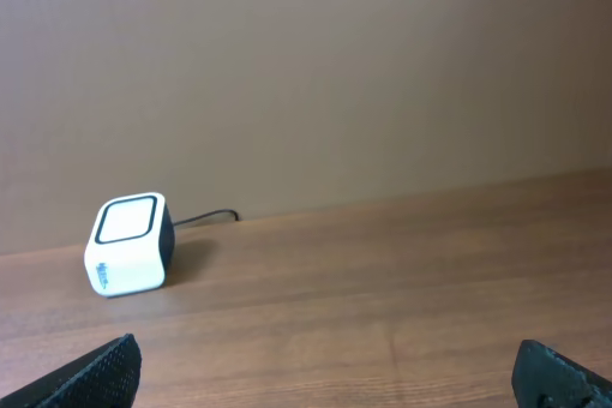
> Determine whether the scanner seen at (127, 245) is within 800 mm of the end-effector fingertips. True or false?
True
